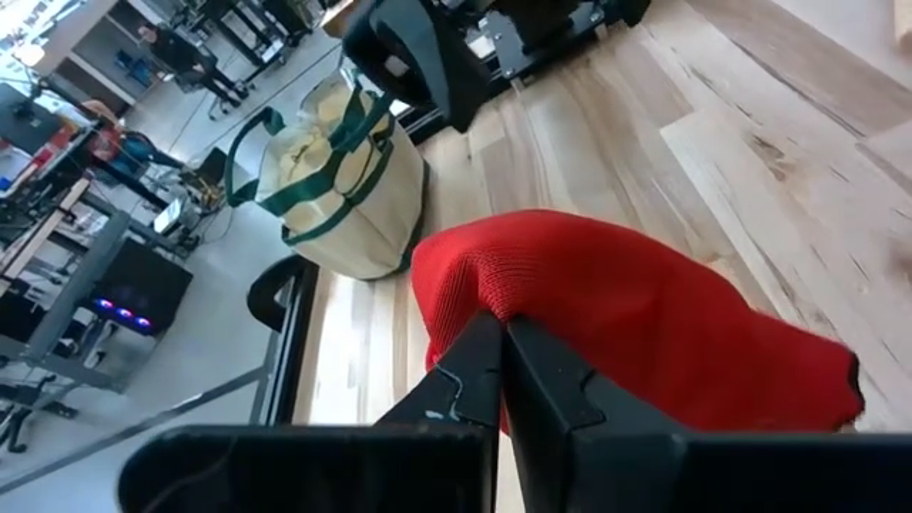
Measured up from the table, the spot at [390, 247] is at 3.3 cm.
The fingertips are 19.9 cm off the table.
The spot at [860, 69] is 0.0 cm above the table.
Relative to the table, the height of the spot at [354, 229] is 7.8 cm.
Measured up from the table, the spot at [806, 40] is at 0.0 cm.
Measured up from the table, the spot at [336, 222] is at 9.5 cm.
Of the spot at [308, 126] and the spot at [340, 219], the spot at [308, 126] is higher.
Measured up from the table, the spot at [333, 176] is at 12.6 cm.
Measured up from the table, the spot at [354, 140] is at 13.6 cm.
